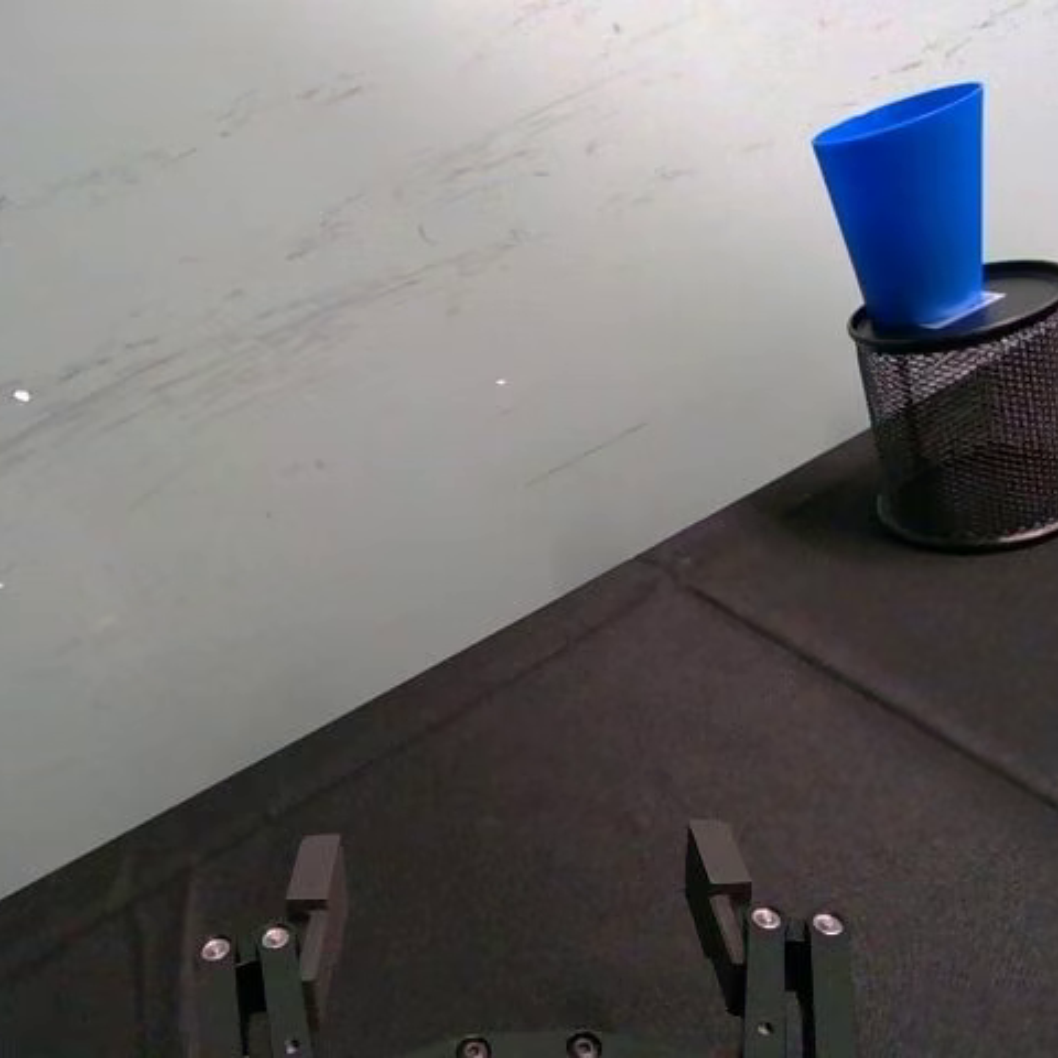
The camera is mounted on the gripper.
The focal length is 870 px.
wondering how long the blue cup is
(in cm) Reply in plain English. Somewhere around 9.5 cm.
